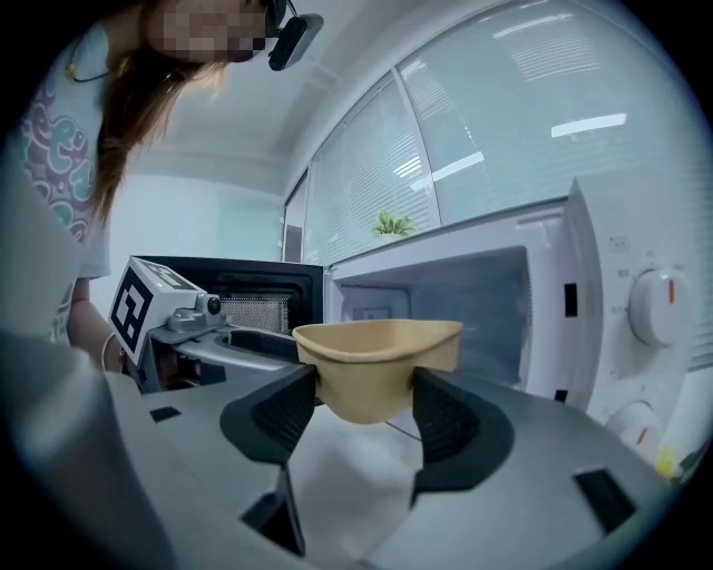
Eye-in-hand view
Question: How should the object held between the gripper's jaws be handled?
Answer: Grip it gently so that its thin walls don't get squashed, and keep it upright.

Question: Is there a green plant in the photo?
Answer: Yes, there is a green plant in front of the window with blinds.

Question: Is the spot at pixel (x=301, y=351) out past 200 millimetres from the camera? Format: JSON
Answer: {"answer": false}

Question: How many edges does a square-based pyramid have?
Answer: A square-based pyramid has eight edges.

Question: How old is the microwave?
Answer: The photo can't show the microwave's age, so I can't tell.

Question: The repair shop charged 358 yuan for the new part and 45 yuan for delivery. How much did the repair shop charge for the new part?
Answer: The repair shop charged 358 yuan for the new part.

